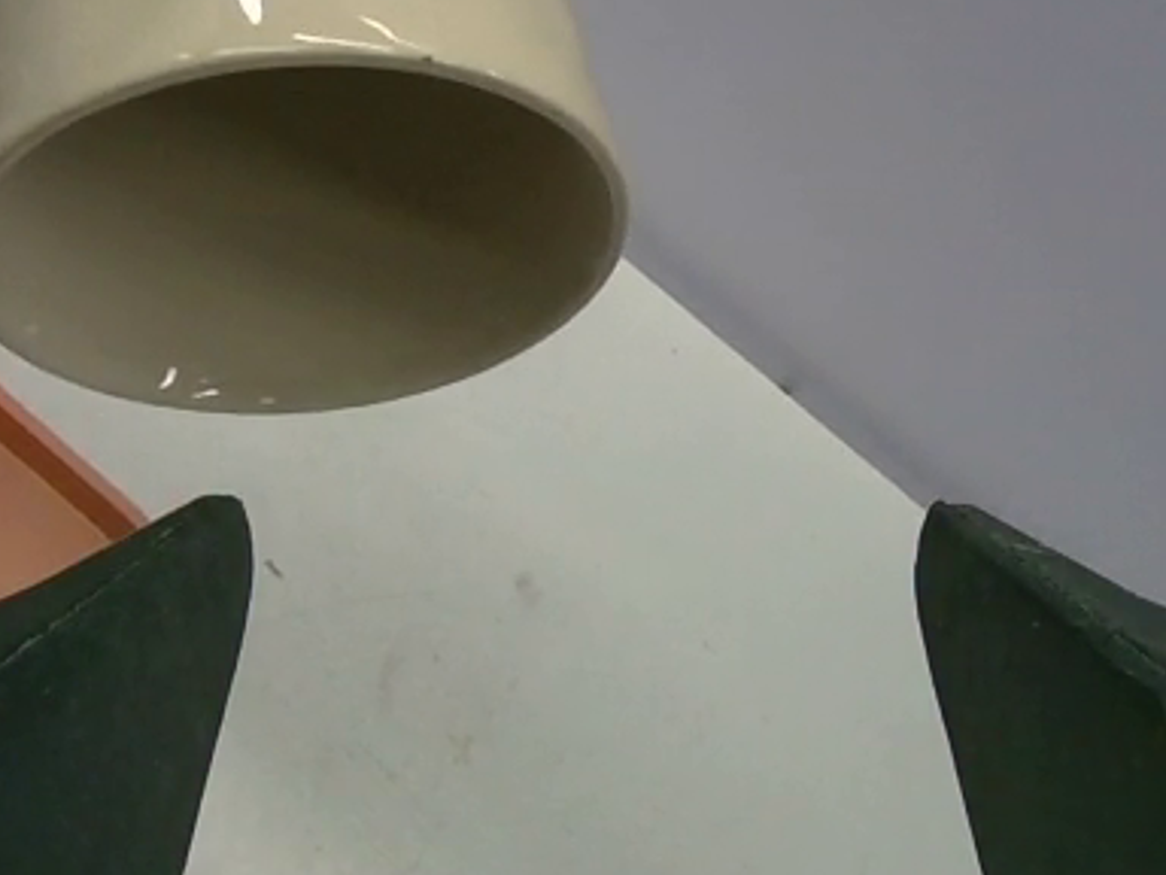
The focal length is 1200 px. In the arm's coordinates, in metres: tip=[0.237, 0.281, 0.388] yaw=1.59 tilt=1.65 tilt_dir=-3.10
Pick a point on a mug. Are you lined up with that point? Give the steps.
Mug: pixel (265, 156)
Going straight down, the gripper lands: below the picture
Offset right in the picture ≈ -0.053 m
Offset up in the picture ≈ 0.081 m
Picture right, in the arm's axes = (cos(yaw), sin(yaw)) = (cos(1.59), sin(1.59)) = (-0.019, 1.000)
Picture up, in the arm's axes = (-sin(yaw), cos(yaw)) = (-1.000, -0.019)
Move = offset right × picture right + offset up × picture up = -0.053 × (-0.019, 1.000) + 0.081 × (-1.000, -0.019) = (-0.080, -0.055) m
Goal = tip + move = (0.237, 0.281) + (-0.080, -0.055) = (0.157, 0.226) m
Length of the move = √((-0.080)² + (-0.055)²) = 0.097 m
Lined up (within 0.02 m)? 0.097 ≥ 0.02, so no
